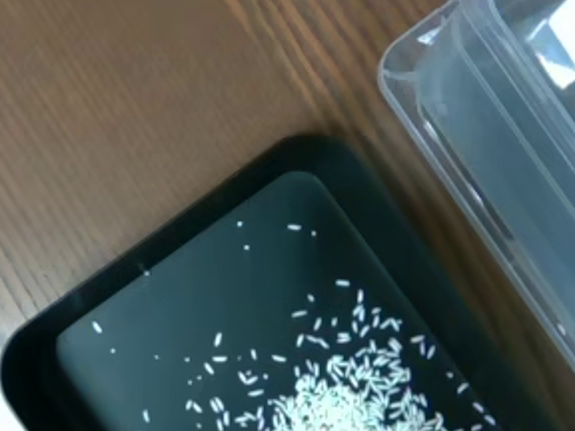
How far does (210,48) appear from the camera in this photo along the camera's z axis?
32.7 centimetres

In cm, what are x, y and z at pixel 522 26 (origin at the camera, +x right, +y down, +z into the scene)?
(10.6, -8.7, 33.7)

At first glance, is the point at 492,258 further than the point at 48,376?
Yes

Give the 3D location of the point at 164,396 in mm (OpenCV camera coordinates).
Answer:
(-60, 88, 306)

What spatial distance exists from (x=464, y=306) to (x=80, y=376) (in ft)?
0.617

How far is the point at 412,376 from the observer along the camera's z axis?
0.324 m

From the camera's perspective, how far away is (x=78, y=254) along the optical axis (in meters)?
0.307

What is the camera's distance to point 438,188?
334 millimetres

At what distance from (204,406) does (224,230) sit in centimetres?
8.6

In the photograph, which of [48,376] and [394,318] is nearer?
[48,376]

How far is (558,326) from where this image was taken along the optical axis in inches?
13.13

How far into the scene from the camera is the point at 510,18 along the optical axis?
336 millimetres

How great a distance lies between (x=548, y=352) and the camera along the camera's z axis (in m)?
0.333

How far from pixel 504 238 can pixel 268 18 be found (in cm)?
15.5

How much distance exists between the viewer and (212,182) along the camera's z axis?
0.320 m

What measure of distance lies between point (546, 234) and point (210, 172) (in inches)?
6.30

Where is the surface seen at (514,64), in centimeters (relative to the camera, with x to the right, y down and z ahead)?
(7.2, -4.9, 23.7)

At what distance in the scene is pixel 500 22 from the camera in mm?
235

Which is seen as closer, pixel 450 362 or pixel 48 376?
pixel 48 376

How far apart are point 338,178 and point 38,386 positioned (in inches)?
7.02

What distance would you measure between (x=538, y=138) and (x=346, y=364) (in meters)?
0.134
